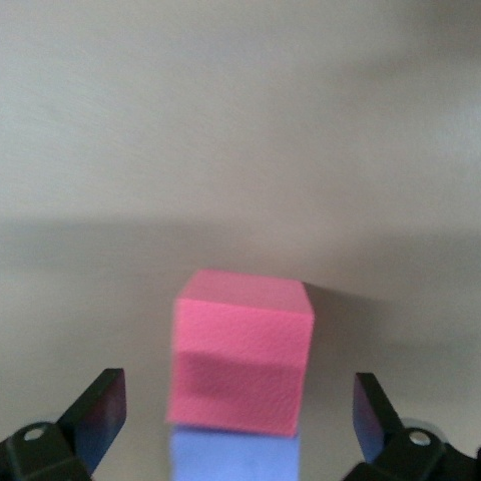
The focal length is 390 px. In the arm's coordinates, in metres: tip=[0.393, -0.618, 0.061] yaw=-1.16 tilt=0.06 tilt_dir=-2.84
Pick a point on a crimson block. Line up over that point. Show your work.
Crimson block: at (239, 351)
Going straight down, the gripper lands at: (241, 385)
Error right in the picture ≈ -0.001 m
Error up in the picture ≈ 0.016 m
Picture right, in the arm's axes = (cos(yaw), sin(yaw)) = (cos(-1.16), sin(-1.16)) = (0.399, -0.917)
Picture up, in the arm's axes = (-sin(yaw), cos(yaw)) = (0.917, 0.399)
Move = error right * picture right + error up * picture up = -0.001 * (0.399, -0.917) + 0.016 * (0.917, 0.399) = (0.014, 0.007) m
Goal = tip + move = (0.393, -0.618) + (0.014, 0.007) = (0.407, -0.611) m
Distance to move = sqrt(0.014^2 + 0.007^2) = 0.016 m
Lined up before the move (within 0.02 m)? 0.016 < 0.02, so yes
